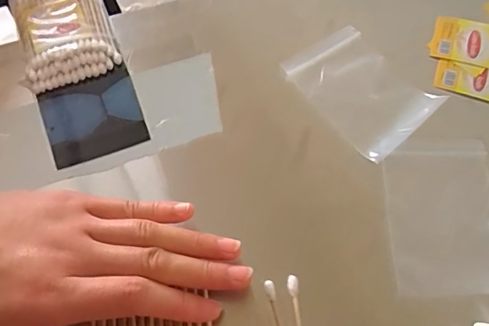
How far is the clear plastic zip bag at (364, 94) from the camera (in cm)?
31.5
